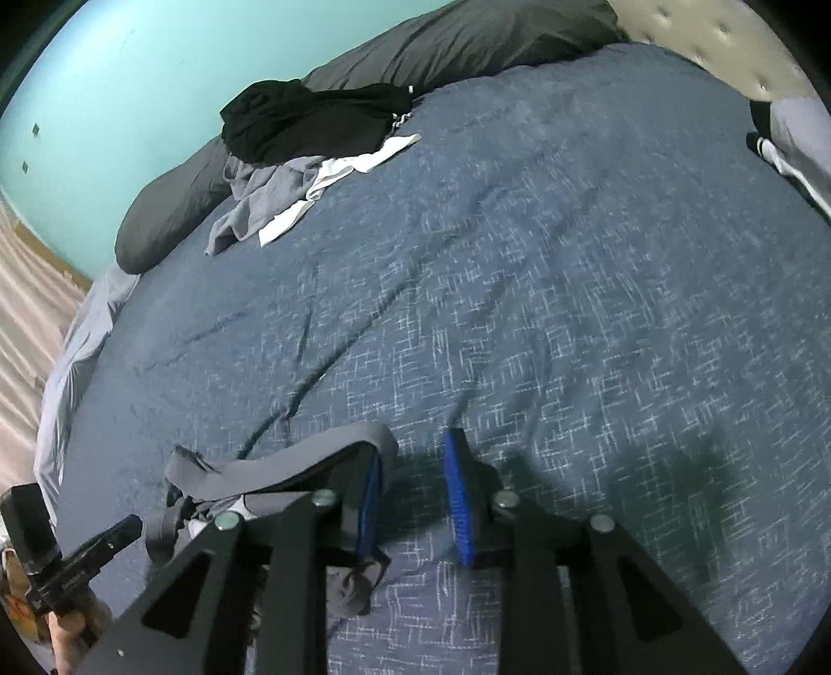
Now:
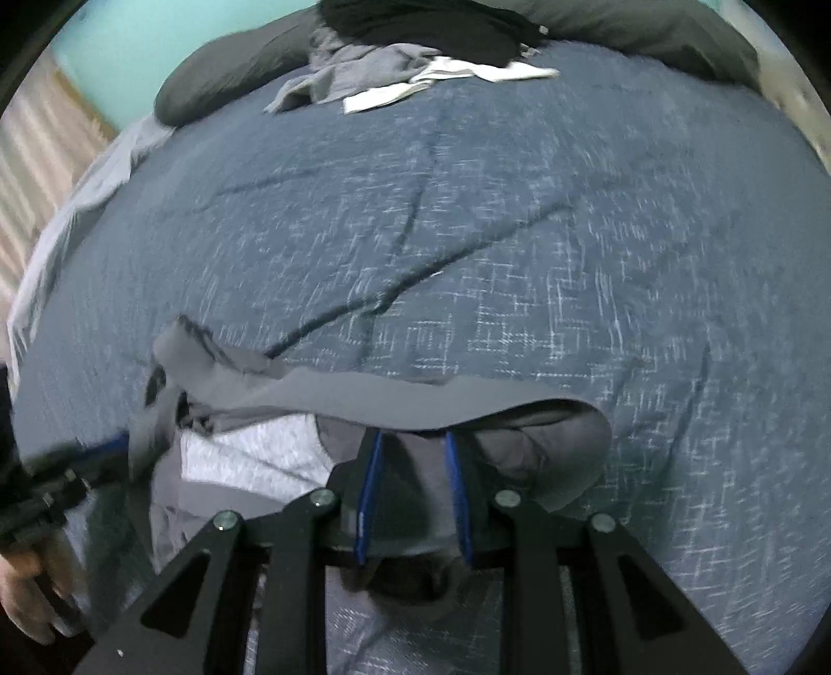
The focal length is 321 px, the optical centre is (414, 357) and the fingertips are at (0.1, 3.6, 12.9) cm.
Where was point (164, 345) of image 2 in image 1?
[170, 468]
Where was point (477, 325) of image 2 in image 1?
[347, 407]
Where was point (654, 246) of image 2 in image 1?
[487, 281]
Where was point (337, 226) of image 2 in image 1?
[262, 357]
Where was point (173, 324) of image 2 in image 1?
[173, 452]
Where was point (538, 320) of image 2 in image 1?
[386, 389]
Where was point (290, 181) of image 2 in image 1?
[230, 325]
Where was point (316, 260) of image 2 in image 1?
[252, 388]
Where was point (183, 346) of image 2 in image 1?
[183, 466]
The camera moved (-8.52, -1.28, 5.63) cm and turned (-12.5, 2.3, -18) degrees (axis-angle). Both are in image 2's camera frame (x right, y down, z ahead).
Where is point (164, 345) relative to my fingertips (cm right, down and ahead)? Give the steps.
Same point in image 1: (170, 468)
Lens distortion: too large to triangulate
Depth by eye ≈ 16.3 cm
Right of the camera ≈ -16.3 cm
Down from the camera ≈ -0.8 cm
From the fingertips = (right, down, depth) - fingertips = (-16.3, -0.8, 16.3) - (0.1, 3.6, 12.9) = (-16.4, -4.4, 3.4) cm
Between the fingers? no
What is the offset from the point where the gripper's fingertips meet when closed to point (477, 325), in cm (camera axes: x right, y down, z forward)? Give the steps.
Same point in image 1: (347, 407)
Lens distortion: small
Without the rotation = (347, 407) rotated by (12.5, -2.3, 18) degrees = (332, 312)
Disparity in x = 332 - 477 = -145 px
Pixels from centre = 332 - 414 = -82 px
Depth = (focal length × move right - pixels from centre × move ahead) / disparity = (321 × (-8.52) - (-82) × 5.63) / (-145) = (-2734.92 - (-461.66)) / (-145) = -2273.26 / (-145) = 15.7 cm
Right of the camera = (x - centre x) × depth / focal length = (477 - 414) × 15.7 / 321 = 3.1 cm
Down from the camera = (y - centre y) × depth / focal length = (325 - 357) × 15.7 / 321 = -1.6 cm
From the fingertips = (right, down, depth) - fingertips = (3.1, -1.6, 15.7) - (0.1, 3.6, 12.9) = (3.0, -5.2, 2.8) cm
Between the fingers? no
